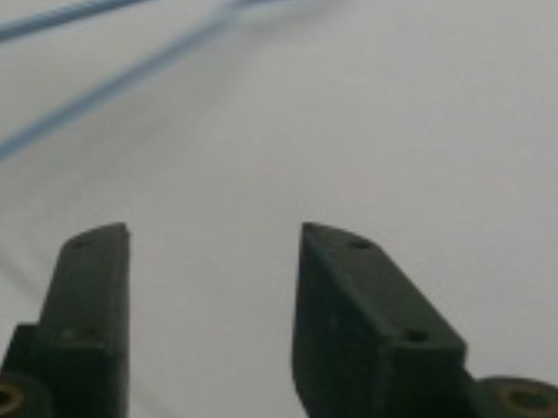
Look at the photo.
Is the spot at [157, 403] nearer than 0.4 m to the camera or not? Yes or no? Yes
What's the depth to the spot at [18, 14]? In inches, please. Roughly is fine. Around 11 in.
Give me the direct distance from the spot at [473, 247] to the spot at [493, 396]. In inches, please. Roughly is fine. roughly 7 in
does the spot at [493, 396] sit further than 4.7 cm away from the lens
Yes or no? Yes
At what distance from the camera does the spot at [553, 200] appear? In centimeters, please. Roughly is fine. 27 cm from the camera.
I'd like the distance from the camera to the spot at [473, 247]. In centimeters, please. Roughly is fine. The spot at [473, 247] sits about 25 cm away.
